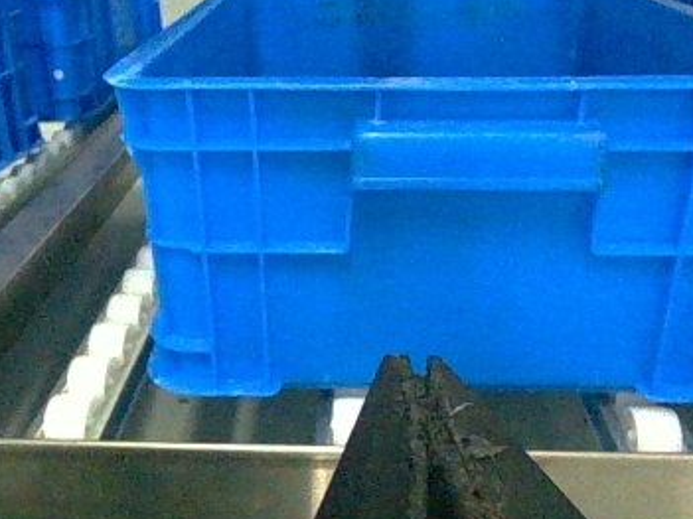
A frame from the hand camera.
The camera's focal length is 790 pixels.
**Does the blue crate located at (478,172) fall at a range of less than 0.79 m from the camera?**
Yes.

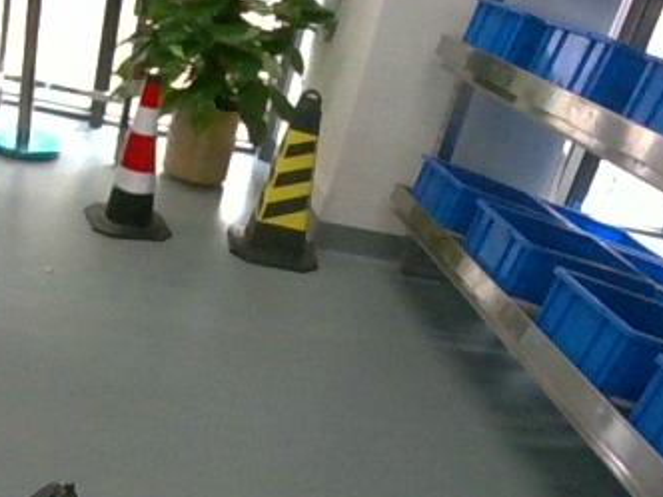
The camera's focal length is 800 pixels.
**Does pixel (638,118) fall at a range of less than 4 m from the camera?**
Yes.

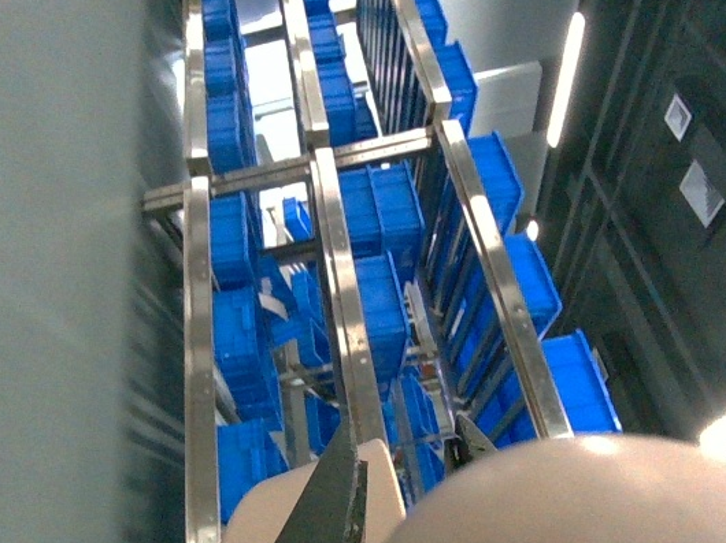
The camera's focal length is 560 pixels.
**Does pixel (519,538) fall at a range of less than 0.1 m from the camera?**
Yes.

